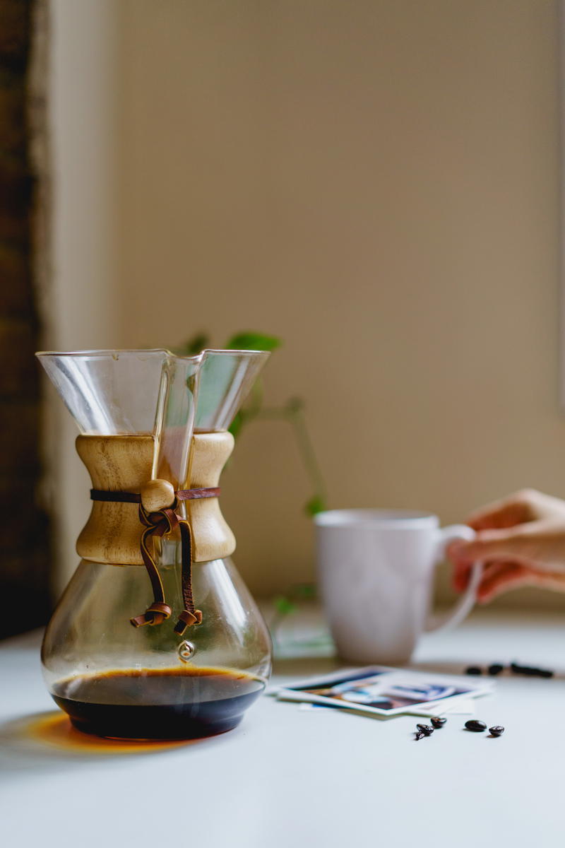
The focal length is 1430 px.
Operator: How long is the chemex coffee maker, measured along its longest visible side? (Unit: m) Just the number.
Robot: 0.212
Operator: Checking: how far is the chemex coffee maker from my camera right now? (Unit: m) Just the number.
Robot: 0.787
Operator: How long is the leather cord tie, measured along its longest visible side? (Unit: m) Just the number.
Robot: 0.078
